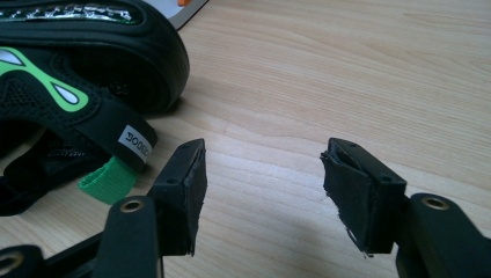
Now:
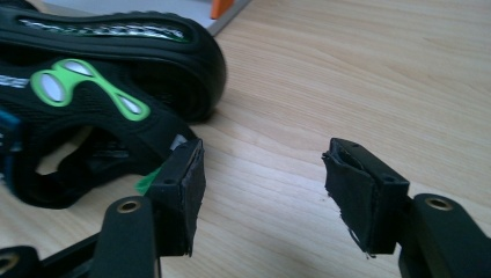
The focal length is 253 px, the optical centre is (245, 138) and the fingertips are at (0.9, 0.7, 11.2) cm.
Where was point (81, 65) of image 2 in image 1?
[11, 53]
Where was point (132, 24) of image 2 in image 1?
[71, 6]
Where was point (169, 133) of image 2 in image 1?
[114, 124]
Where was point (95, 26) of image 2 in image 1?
[28, 9]
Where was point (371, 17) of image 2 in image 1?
out of view
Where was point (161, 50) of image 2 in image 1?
[105, 33]
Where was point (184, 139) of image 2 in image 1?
[135, 130]
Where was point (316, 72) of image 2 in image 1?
[290, 55]
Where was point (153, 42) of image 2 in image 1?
[95, 25]
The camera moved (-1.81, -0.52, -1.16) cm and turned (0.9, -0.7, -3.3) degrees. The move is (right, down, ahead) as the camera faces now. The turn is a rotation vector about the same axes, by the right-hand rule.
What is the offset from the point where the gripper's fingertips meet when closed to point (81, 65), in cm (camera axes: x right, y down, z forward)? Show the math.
Match in image 1: (11, 53)
Lens distortion: small
With the camera's turn undone = (11, 53) rotated by (-0.9, 0.7, 3.3) degrees = (23, 45)
Disparity in x = 23 - 81 = -58 px
Pixels from centre = 23 - 245 = -222 px
Depth = (focal length × move right - pixels from centre × move ahead) / disparity = (253 × (-1.81) - (-222) × (-1.16)) / (-58) = (-457.93 - 257.52) / (-58) = -715.45 / (-58) = 12.3 cm
Right of the camera = (x - centre x) × depth / focal length = (81 - 245) × 12.3 / 253 = -8.0 cm
Down from the camera = (y - centre y) × depth / focal length = (65 - 138) × 12.3 / 253 = -3.5 cm
From the fingertips = (right, down, depth) - fingertips = (-8.0, -3.5, 12.3) - (0.9, 0.7, 11.2) = (-8.9, -4.2, 1.1) cm
If I closed now, would that point be between the fingertips? no
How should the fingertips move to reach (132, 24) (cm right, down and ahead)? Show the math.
Match in image 1: (71, 6)
Lens distortion: small
With the camera's turn undone = (71, 6) rotated by (-0.9, 0.7, 3.3) degrees = (85, 3)
Disparity in x = 85 - 132 = -47 px
Pixels from centre = 85 - 245 = -160 px
Depth = (focal length × move right - pixels from centre × move ahead) / disparity = (253 × (-1.81) - (-160) × (-1.16)) / (-47) = (-457.93 - 185.6) / (-47) = -643.53 / (-47) = 13.7 cm
Right of the camera = (x - centre x) × depth / focal length = (132 - 245) × 13.7 / 253 = -6.1 cm
Down from the camera = (y - centre y) × depth / focal length = (24 - 138) × 13.7 / 253 = -6.2 cm
From the fingertips = (right, down, depth) - fingertips = (-6.1, -6.2, 13.7) - (0.9, 0.7, 11.2) = (-7.0, -6.9, 2.5) cm
If I closed now, would that point be between the fingertips? no
